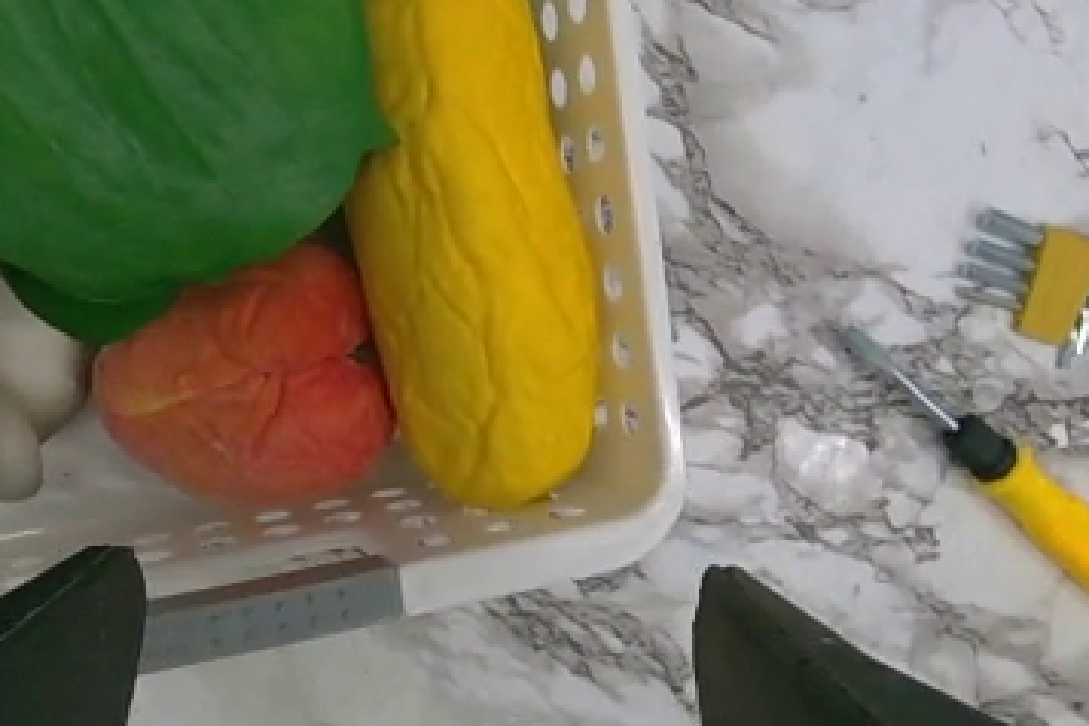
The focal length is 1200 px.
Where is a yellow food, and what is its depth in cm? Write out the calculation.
Location: (462, 215)
Opposite edges: (356, 244), (570, 194)
Span in the image = sqrt((570 - 356)^2 + (244 - 194)^2) = 220 px
True span: about 4.6 cm
Distance = focal length * true span / span in the image = 1200 * 4.6 / 220 = 25.1 cm
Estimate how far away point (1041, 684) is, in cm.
38.4
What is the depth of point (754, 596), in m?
0.128
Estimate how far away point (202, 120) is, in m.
0.196
